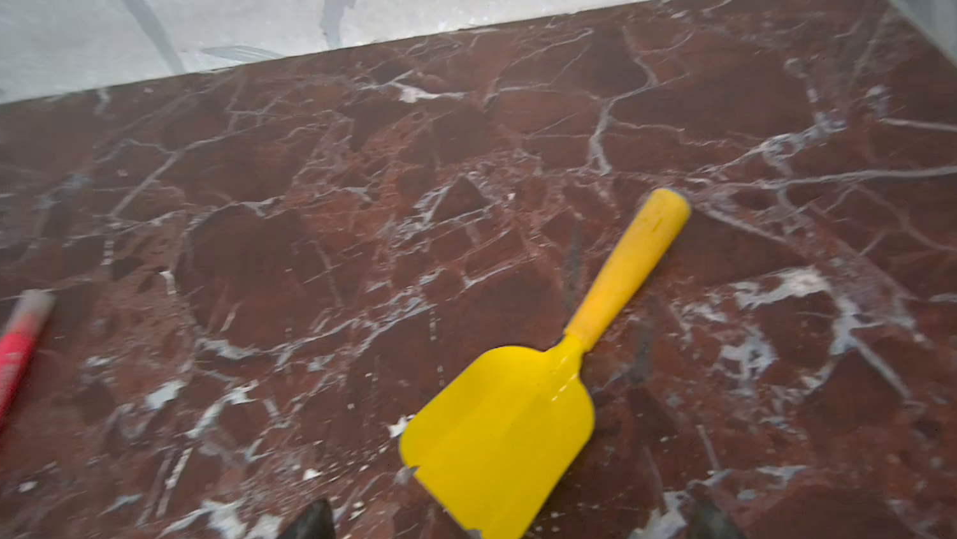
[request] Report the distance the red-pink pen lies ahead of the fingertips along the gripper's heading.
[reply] The red-pink pen: 207 mm.
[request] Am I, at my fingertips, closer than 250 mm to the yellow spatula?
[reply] yes
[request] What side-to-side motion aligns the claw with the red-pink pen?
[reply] I'd say 334 mm to the left.
